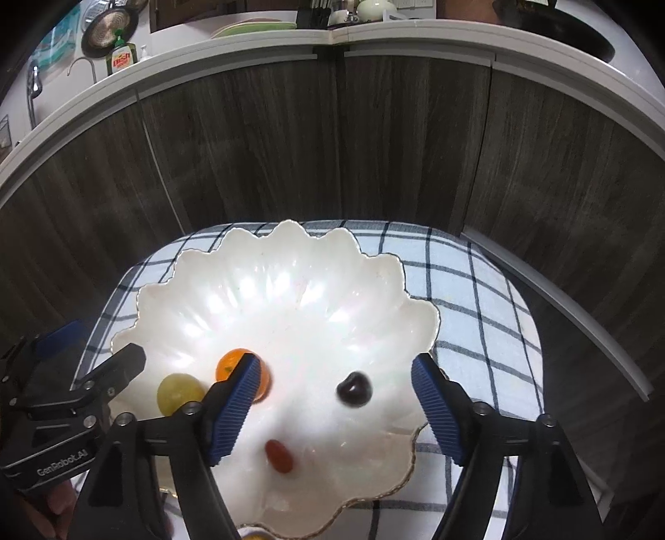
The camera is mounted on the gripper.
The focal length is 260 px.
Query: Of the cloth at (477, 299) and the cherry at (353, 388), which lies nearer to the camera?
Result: It looks like the cherry is nearer.
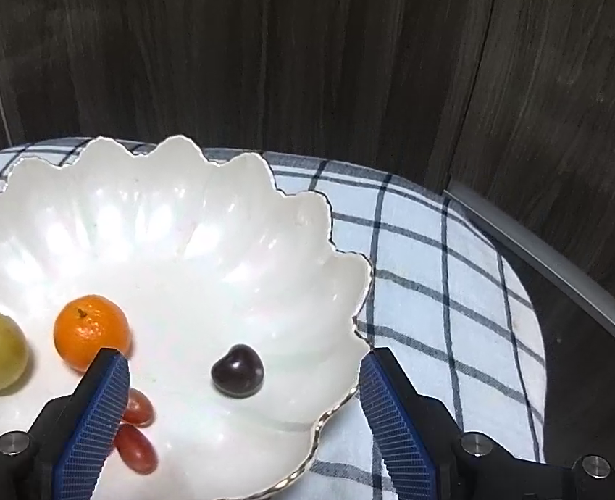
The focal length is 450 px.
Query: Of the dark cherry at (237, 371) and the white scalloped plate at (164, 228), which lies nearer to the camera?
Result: It looks like the dark cherry is nearer.
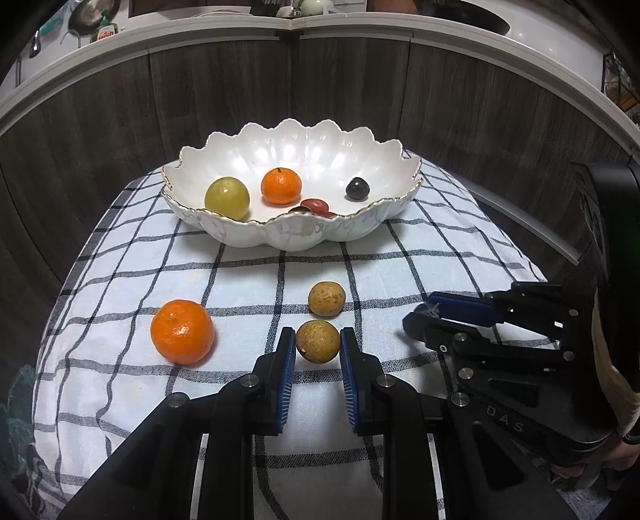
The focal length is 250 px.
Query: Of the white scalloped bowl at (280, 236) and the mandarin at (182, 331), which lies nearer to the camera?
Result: It looks like the mandarin is nearer.
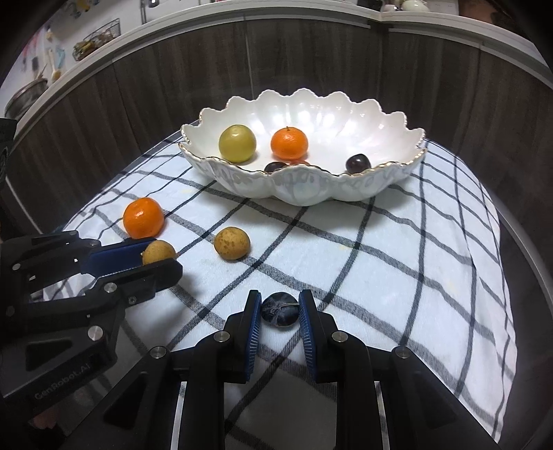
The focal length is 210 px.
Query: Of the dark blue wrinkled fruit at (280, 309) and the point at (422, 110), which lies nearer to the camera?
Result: It looks like the dark blue wrinkled fruit at (280, 309) is nearer.
